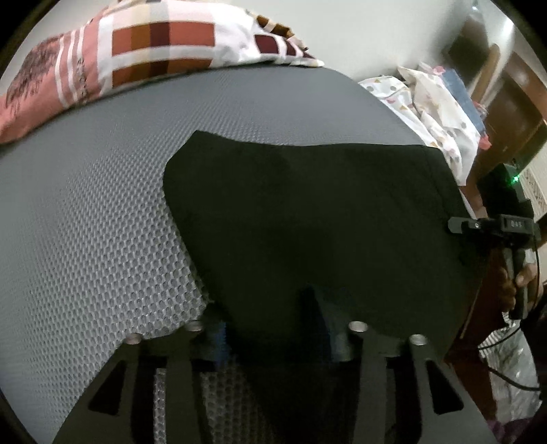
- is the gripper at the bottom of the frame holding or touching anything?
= It appears to be touching or gripping the dark fabric.
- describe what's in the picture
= A dark piece of fabric lies over a grey textured surface with plaid cloth along the top edge, while a hand at the right holds a black gripper device and dark gripper fingers show at the bottom.
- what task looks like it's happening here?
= handling or folding fabric
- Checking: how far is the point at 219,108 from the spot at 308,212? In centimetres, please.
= 18.1
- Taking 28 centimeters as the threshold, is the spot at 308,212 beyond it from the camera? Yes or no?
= No
